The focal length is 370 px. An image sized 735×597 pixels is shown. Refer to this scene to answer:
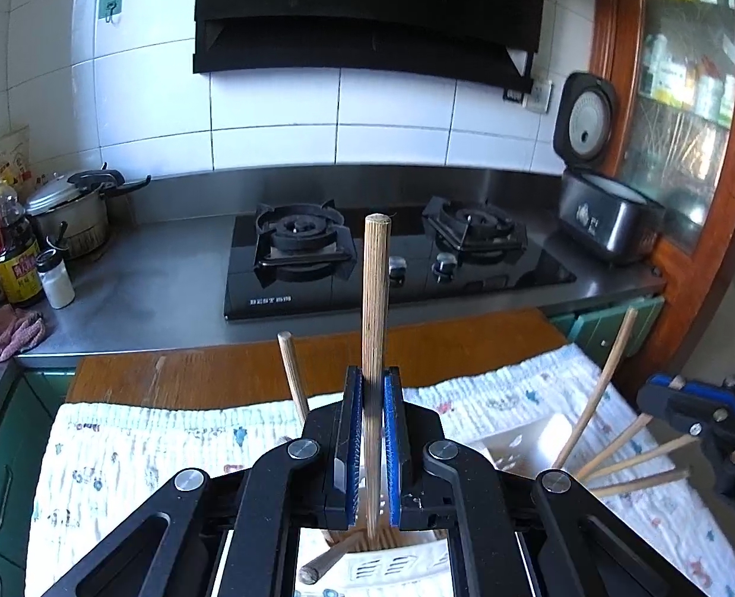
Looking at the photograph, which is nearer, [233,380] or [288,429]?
[288,429]

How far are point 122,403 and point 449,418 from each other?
1.394 feet

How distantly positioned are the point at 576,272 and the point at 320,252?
0.61 meters

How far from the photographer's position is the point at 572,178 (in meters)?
0.86

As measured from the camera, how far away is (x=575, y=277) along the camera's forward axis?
30.43 inches

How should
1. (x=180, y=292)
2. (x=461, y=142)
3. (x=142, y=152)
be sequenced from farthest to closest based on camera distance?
1. (x=461, y=142)
2. (x=142, y=152)
3. (x=180, y=292)

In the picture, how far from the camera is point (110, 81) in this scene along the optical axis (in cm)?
63.6

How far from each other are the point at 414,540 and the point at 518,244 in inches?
31.65

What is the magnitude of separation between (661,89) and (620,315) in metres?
0.75

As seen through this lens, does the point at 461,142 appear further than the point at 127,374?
Yes

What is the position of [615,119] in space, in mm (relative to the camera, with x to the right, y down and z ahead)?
(805, -574, 882)

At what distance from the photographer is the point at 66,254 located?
64.7 cm

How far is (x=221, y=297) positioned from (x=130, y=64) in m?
0.67

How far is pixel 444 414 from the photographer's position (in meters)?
0.43

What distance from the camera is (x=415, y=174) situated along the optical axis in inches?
39.32

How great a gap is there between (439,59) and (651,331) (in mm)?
1006

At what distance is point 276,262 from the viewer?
70.8 centimetres

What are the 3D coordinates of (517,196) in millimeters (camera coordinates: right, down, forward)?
(500, -339, 1117)

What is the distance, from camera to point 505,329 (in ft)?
1.91

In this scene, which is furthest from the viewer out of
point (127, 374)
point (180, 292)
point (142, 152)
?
point (142, 152)

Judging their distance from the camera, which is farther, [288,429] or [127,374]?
[127,374]

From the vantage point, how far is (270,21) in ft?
2.13

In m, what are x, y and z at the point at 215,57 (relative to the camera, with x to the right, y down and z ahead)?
(-0.351, -0.546, 0.650)
